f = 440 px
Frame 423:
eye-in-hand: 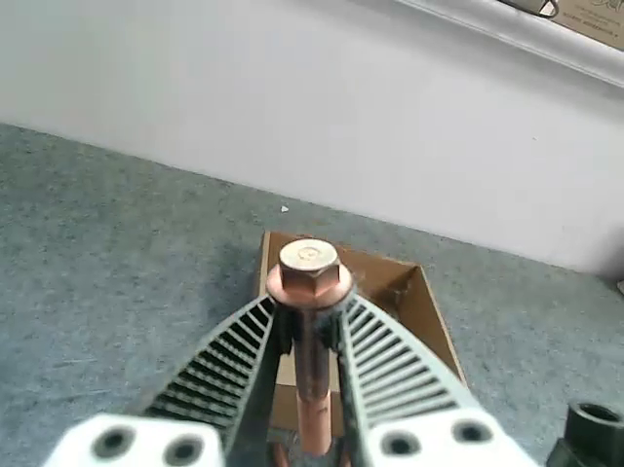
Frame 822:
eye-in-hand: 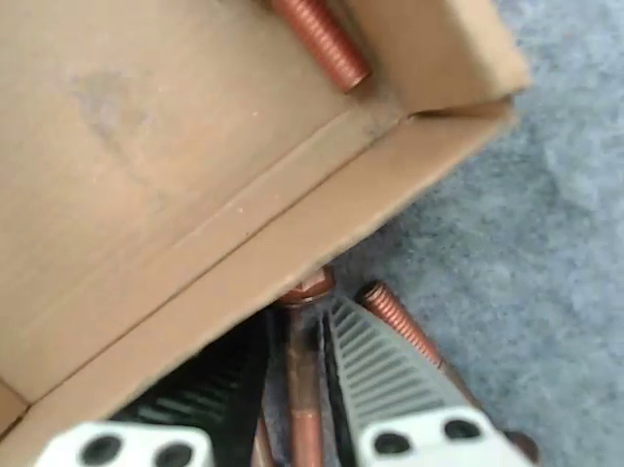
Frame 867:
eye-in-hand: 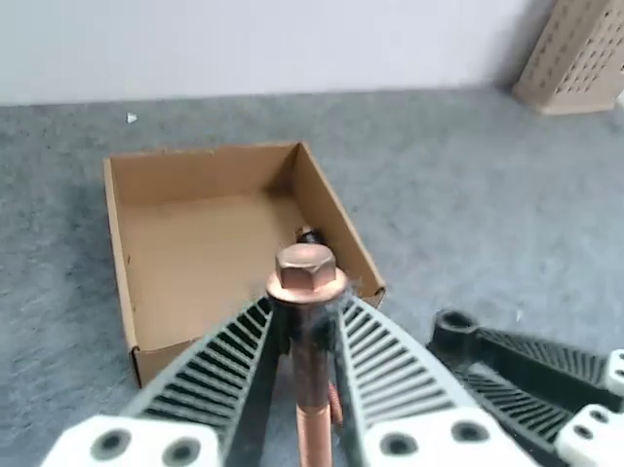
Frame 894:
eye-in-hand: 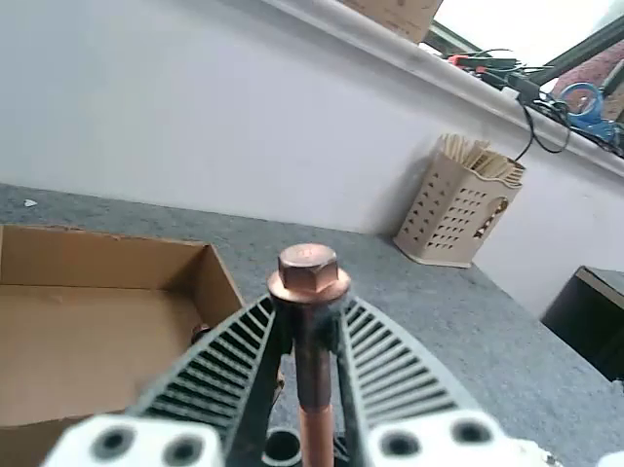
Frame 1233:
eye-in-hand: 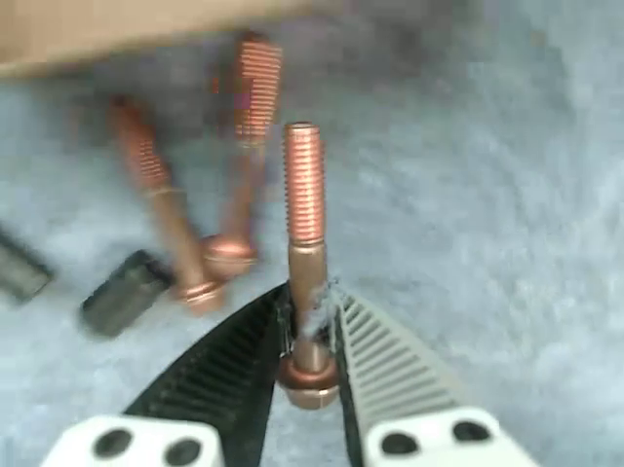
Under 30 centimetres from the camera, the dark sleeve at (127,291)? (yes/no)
Yes

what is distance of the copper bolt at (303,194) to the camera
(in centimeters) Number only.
10.9

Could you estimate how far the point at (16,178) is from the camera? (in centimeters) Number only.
15.2

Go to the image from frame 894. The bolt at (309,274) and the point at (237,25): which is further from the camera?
point at (237,25)

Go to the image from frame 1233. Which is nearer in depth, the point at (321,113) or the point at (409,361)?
point at (409,361)

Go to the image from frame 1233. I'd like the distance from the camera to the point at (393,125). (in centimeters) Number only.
13.9

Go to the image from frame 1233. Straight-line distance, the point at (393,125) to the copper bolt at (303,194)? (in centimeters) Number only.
4.7

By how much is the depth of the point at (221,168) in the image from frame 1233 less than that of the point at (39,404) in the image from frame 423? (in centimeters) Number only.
11.2

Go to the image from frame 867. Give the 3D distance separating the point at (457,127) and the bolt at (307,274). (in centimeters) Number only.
46.6

